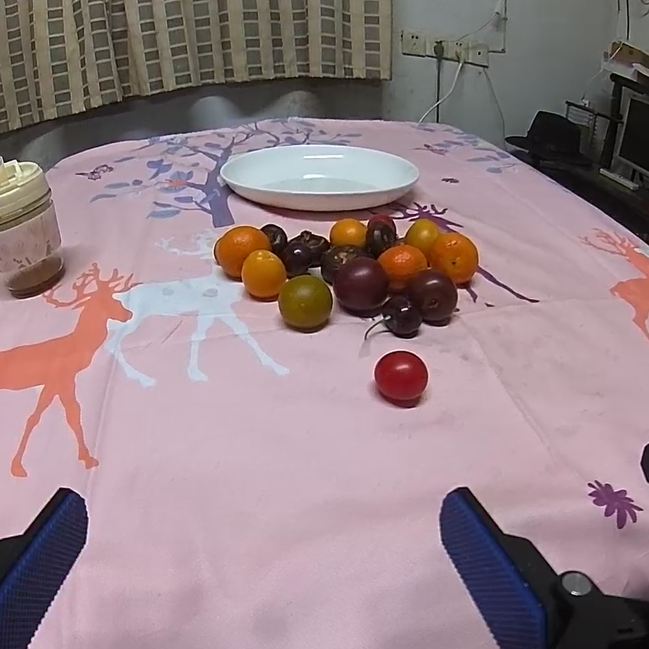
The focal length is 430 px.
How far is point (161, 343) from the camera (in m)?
0.302
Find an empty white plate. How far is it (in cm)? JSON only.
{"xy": [319, 176], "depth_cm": 55.8}
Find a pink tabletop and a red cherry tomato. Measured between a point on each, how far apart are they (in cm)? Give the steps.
Pink tabletop: pixel (269, 473), depth ≈ 21.6 cm
Red cherry tomato: pixel (400, 376), depth ≈ 23.7 cm
Offset in the image plane ≈ 8.9 cm
Depth offset = 23.7 − 21.6 = 2.1 cm
Distance = √(offset in the image plane² + depth offset²) = √(8.9² + 2.1²) = 9.1 cm
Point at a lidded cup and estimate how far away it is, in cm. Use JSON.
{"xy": [16, 236], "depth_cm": 33.0}
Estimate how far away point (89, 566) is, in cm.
17.8
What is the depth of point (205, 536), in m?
0.190
